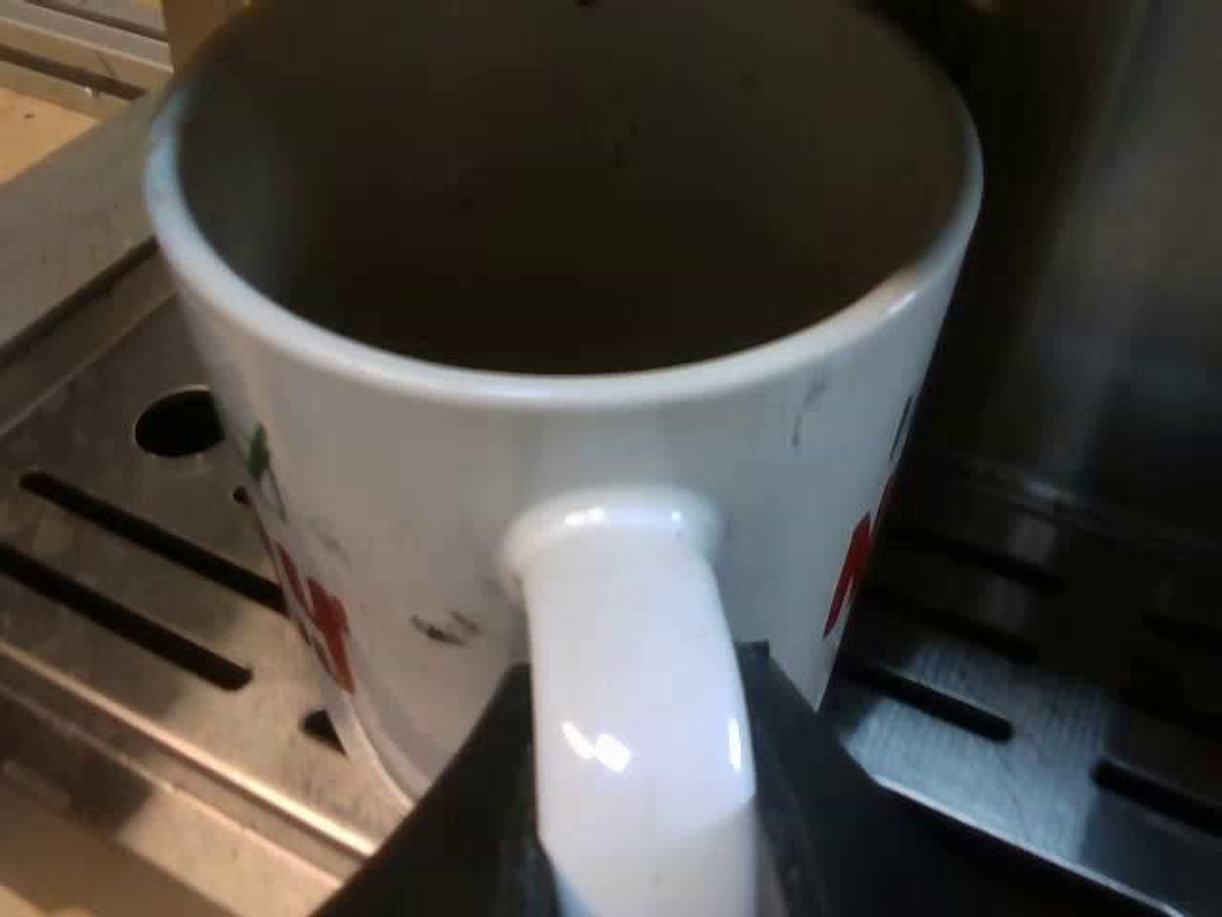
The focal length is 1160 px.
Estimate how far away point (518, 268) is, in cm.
18.4
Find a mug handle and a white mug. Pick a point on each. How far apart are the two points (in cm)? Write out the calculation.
Mug handle: at (642, 734), depth ≈ 8.7 cm
White mug: at (655, 511), depth ≈ 10.4 cm
Gap in the image plane ≈ 1.6 cm
Depth gap = 10.4 − 8.7 = 1.7 cm
Distance = √(gap in the image plane² + depth gap²) = √(1.6² + 1.7²) = 2.3 cm
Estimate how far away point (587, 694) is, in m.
0.090
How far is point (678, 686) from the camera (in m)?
0.090
